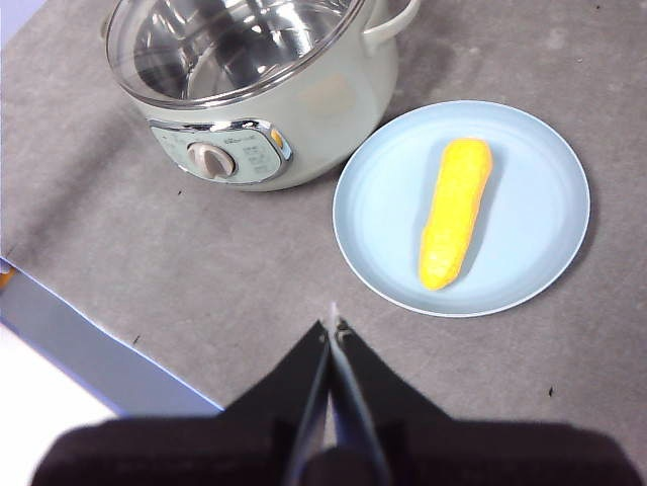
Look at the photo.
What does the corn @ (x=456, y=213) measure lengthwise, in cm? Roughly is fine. 13 cm.
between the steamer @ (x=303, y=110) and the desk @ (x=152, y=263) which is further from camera The desk.
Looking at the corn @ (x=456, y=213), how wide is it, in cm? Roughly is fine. 4 cm.
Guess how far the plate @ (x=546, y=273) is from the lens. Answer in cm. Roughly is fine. 34 cm.
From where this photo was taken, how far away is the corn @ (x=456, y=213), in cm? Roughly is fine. 35 cm.
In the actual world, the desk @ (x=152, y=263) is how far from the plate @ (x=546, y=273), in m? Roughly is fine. 0.35 m.
